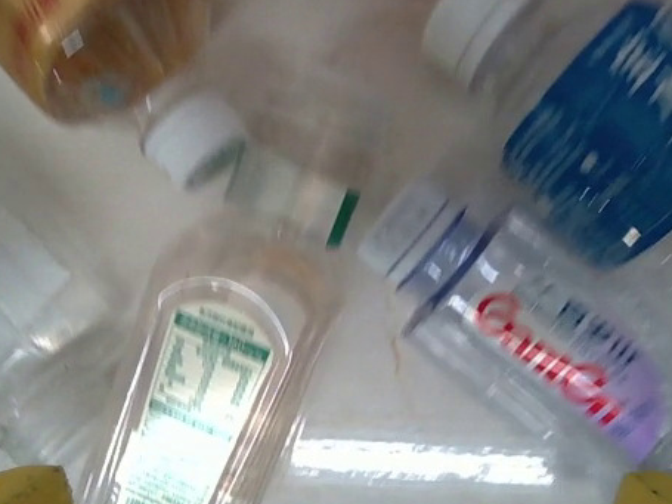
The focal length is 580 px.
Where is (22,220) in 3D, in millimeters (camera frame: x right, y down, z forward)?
(-115, -11, 213)

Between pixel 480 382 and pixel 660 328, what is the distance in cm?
8.0

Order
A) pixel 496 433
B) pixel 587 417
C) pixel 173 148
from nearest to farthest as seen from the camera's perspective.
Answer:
pixel 587 417
pixel 173 148
pixel 496 433

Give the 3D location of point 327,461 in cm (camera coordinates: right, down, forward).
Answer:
(-0.3, 8.1, 22.0)

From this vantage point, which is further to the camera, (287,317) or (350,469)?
(350,469)

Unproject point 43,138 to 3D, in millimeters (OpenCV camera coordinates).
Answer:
(-114, -44, 228)

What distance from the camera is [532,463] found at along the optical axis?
0.688 feet

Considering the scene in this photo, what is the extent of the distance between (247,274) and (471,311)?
0.228 feet

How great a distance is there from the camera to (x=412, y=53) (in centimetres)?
20.7

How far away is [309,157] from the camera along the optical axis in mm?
208

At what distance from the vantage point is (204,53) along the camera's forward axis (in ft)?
0.711

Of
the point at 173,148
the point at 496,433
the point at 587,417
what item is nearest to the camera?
the point at 587,417

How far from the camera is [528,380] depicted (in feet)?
0.518

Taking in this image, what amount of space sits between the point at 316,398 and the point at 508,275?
9.6 centimetres

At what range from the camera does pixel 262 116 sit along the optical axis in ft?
0.698

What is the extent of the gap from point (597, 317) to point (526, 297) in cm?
2.1

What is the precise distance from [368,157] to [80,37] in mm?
98

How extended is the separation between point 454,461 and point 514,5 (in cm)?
15.6

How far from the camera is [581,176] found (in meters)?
0.152

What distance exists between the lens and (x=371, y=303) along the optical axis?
0.214 metres

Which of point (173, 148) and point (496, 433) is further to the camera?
point (496, 433)

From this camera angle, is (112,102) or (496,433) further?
(496,433)

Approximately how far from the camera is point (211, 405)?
0.166m
